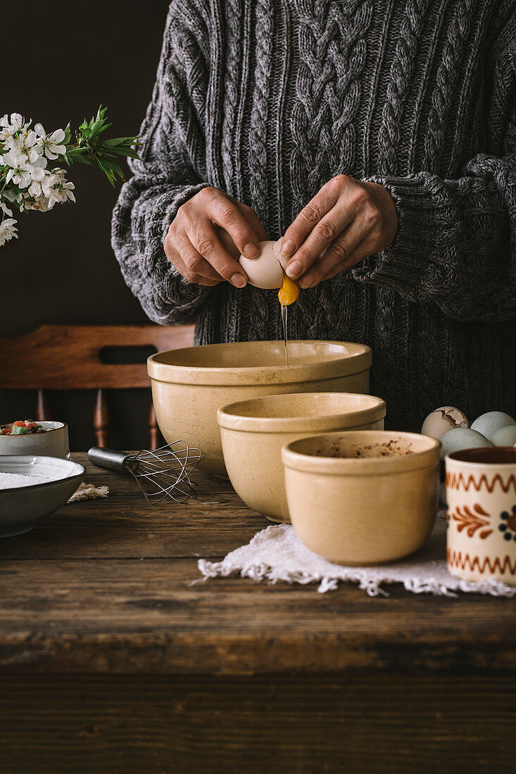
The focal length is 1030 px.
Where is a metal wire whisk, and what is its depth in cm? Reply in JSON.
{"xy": [155, 469], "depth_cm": 128.6}
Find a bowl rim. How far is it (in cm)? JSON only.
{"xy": [255, 373], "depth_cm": 114.8}
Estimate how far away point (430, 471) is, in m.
0.93
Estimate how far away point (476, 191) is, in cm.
137.3
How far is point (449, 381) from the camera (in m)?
1.55
